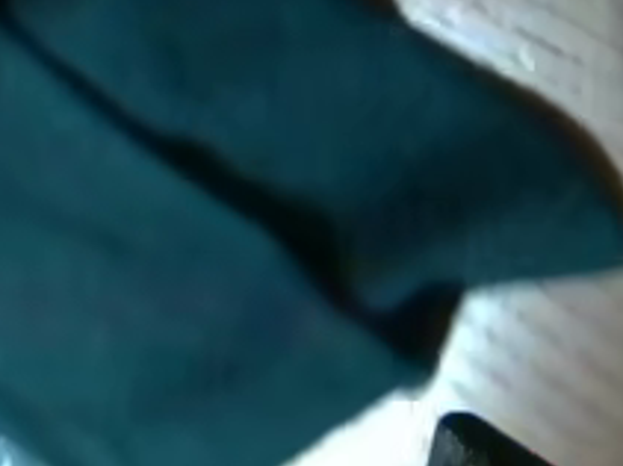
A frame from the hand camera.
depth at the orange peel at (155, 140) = not visible
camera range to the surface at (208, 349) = 15 centimetres
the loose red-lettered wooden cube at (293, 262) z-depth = not in view
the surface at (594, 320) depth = 16 centimetres
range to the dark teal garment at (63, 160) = 13 centimetres
